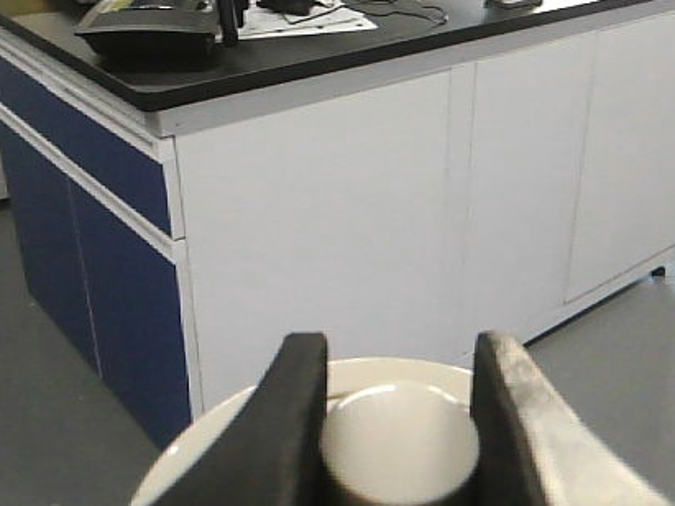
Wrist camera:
the spot at pixel (219,158) or the spot at pixel (611,5) in front = The spot at pixel (219,158)
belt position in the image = Not in frame
farther from camera (the spot at pixel (403,487) vs the black-topped bench at (317,50)) = The black-topped bench at (317,50)
